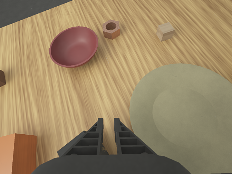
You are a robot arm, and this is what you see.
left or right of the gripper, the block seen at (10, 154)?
Left
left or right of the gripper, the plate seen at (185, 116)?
Right
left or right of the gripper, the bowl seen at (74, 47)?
Left
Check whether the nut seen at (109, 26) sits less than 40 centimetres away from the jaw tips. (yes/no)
Yes
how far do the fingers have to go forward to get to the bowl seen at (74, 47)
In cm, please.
15.6 centimetres
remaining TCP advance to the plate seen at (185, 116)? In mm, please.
48 millimetres
